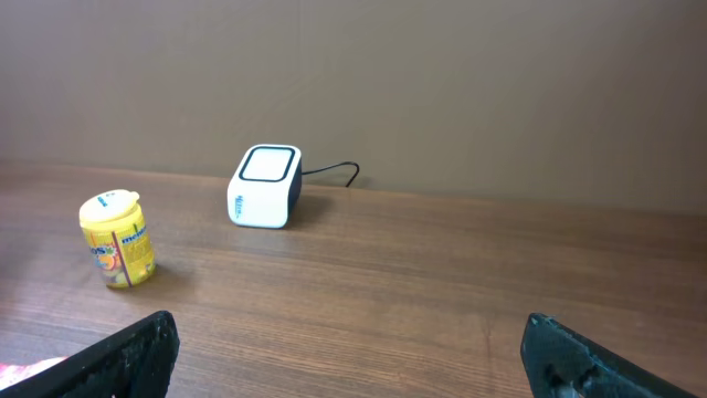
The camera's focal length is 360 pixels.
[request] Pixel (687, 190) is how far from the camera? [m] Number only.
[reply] 0.561
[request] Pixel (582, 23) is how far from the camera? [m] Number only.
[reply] 0.494
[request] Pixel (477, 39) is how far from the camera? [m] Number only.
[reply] 0.527
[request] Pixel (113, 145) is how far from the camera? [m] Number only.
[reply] 0.732
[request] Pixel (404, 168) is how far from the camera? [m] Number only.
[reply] 0.635
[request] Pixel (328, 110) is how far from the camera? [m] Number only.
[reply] 0.617
